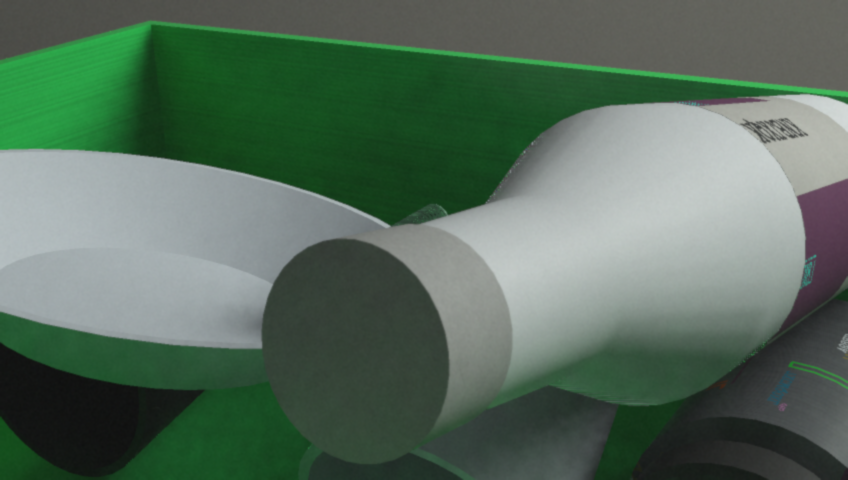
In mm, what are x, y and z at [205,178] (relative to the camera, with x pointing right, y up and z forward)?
(-72, 20, 382)

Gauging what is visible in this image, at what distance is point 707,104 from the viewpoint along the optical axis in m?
0.251

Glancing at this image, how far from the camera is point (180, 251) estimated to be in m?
0.362

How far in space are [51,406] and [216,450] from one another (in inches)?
2.41

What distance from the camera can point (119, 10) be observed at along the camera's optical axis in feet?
11.668

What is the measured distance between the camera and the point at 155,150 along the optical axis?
0.512 meters

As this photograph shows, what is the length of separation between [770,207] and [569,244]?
5.7 centimetres

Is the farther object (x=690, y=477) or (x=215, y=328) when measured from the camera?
(x=215, y=328)

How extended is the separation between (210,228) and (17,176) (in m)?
0.060

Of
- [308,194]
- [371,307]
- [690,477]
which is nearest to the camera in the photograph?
[371,307]

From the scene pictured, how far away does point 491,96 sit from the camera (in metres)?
0.420

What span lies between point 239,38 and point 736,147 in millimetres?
292

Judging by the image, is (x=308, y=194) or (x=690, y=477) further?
(x=308, y=194)

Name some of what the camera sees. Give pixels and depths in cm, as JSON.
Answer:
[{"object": "bottle", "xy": [571, 274], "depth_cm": 17.6}]

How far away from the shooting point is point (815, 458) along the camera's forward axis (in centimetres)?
27.1

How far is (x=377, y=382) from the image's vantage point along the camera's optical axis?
0.494 ft

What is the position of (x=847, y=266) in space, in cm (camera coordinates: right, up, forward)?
(10.1, -0.6, 27.7)

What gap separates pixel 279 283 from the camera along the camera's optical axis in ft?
0.516
